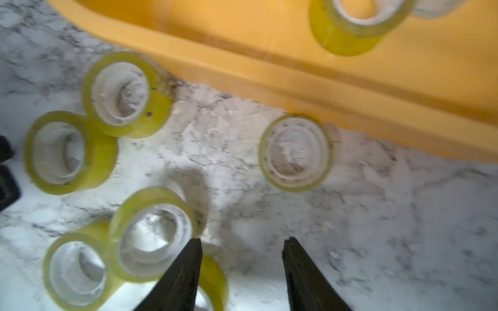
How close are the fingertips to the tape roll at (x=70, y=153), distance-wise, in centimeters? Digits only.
13.8

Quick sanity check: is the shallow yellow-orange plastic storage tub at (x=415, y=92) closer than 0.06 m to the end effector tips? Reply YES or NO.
NO

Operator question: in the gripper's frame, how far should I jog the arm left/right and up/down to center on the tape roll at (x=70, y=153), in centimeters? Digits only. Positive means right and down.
(-12.5, -3.1)

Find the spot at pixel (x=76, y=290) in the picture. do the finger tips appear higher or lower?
higher

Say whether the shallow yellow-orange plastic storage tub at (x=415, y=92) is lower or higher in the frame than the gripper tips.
higher

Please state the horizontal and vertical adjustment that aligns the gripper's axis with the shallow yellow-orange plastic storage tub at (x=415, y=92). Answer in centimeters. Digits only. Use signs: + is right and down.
(10.3, -7.1)

